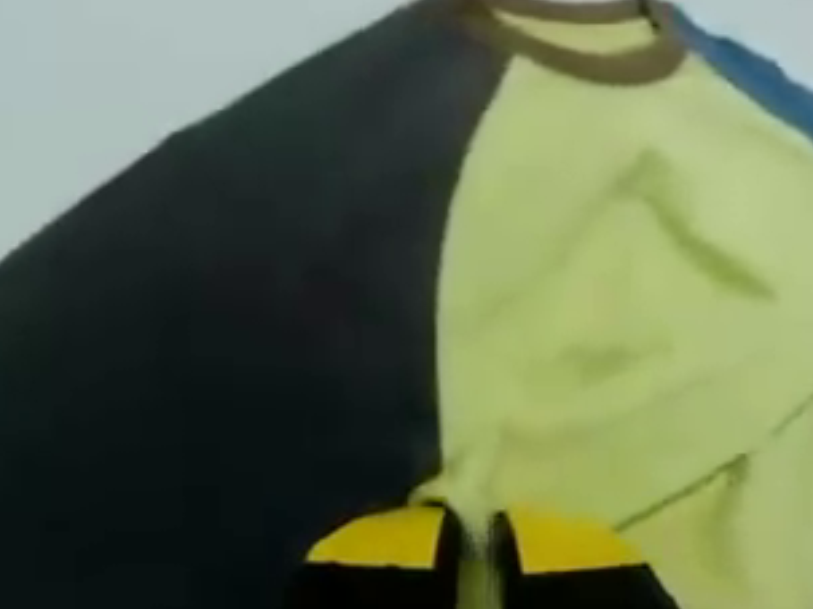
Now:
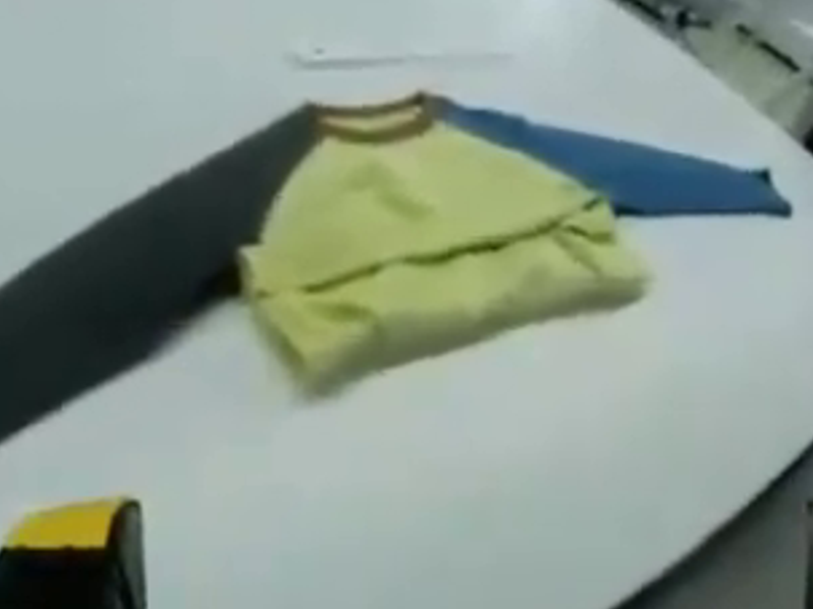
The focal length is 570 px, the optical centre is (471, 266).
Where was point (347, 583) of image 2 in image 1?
out of view
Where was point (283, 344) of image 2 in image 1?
out of view
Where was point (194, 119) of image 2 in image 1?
out of view
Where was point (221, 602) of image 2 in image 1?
out of view
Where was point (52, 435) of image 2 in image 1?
out of view
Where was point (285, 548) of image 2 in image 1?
out of view
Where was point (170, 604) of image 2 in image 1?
out of view
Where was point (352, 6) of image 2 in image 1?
out of view
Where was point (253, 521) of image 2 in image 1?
out of view
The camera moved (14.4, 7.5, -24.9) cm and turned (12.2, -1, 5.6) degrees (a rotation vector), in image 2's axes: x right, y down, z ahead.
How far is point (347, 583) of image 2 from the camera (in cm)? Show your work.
Same point in image 1: out of view, so can't triangulate
Estimated depth ≈ 24.1 cm
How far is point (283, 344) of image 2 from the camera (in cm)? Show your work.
Same point in image 1: out of view, so can't triangulate
Estimated depth ≈ 32.9 cm
